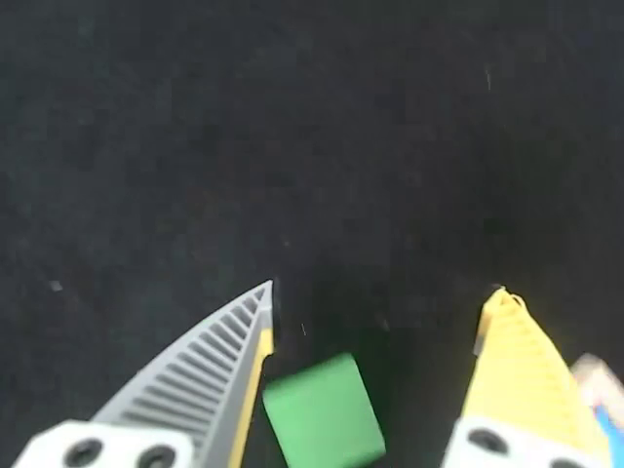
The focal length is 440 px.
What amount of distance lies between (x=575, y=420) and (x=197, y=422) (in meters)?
0.069

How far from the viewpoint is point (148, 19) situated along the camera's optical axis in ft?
0.467

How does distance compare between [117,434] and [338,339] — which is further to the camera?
[338,339]

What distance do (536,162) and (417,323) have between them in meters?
0.076

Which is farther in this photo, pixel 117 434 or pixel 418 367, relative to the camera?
pixel 418 367

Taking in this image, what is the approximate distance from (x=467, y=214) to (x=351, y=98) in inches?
2.42

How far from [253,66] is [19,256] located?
9.8cm

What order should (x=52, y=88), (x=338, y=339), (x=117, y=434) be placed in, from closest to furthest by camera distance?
(x=117, y=434), (x=52, y=88), (x=338, y=339)

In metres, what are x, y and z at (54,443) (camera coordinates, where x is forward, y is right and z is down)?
(0.070, -0.039, 0.034)

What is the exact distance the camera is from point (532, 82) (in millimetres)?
166

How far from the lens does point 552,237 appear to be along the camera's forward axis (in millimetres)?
174

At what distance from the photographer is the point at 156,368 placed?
93 millimetres

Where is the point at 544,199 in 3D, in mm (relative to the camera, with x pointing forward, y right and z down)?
(172, 94, -11)

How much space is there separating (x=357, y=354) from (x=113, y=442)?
10.7 cm

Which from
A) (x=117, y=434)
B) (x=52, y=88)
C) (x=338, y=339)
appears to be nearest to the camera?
(x=117, y=434)

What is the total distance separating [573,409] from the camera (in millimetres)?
84

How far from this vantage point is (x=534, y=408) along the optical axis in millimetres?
85

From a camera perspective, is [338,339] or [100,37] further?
[338,339]

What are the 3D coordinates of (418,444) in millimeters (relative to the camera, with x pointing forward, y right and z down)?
(172, 45, 83)

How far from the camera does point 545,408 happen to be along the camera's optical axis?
0.278 ft

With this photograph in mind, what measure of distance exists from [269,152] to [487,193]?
8.3 cm

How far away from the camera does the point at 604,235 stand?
0.583ft

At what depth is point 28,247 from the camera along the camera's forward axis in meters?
0.143
